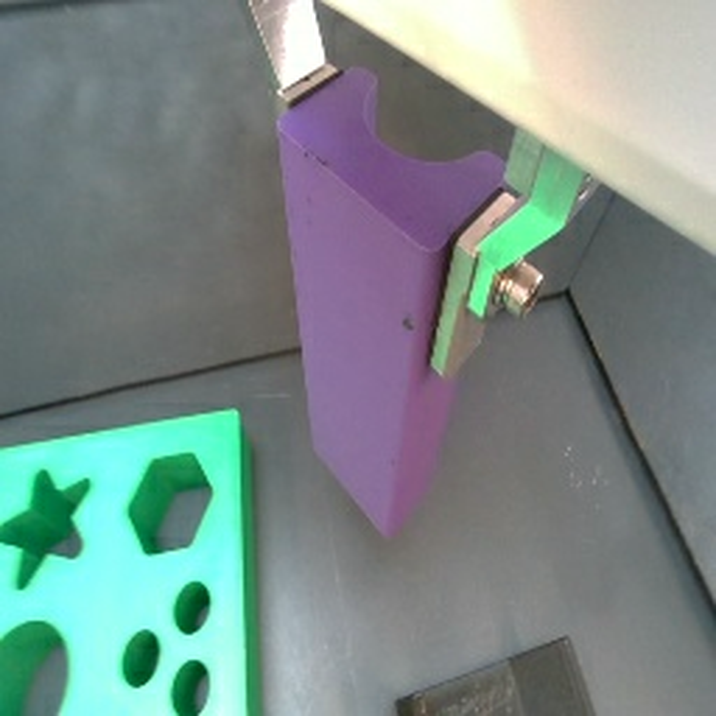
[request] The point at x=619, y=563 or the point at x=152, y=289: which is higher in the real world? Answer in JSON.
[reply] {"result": "point at x=152, y=289"}
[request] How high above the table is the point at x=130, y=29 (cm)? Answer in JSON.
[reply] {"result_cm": 15.2}
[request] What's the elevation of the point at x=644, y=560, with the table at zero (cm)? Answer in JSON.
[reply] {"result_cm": 0.0}
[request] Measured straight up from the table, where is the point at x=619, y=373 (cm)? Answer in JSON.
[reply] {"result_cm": 1.6}
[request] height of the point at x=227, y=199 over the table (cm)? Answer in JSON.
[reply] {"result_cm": 8.1}
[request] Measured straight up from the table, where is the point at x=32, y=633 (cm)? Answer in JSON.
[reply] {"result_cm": 3.5}
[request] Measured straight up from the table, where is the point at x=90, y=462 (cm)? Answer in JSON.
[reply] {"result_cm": 4.9}
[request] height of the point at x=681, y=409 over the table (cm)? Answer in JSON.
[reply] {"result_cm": 3.6}
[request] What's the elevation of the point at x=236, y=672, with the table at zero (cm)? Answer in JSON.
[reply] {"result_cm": 5.0}
